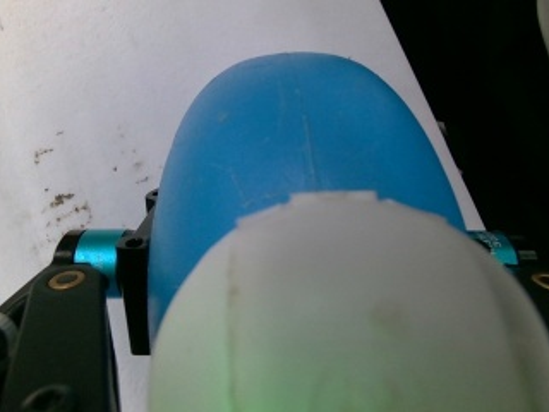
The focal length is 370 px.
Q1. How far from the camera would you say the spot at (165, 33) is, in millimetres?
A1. 241 millimetres

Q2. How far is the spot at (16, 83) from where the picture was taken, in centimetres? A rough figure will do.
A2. 24 centimetres

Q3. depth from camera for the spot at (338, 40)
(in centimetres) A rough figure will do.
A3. 24 centimetres

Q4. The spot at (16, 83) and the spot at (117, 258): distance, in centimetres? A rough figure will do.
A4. 21 centimetres

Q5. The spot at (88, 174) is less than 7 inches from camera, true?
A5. no

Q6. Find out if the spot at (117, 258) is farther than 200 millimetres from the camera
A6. no

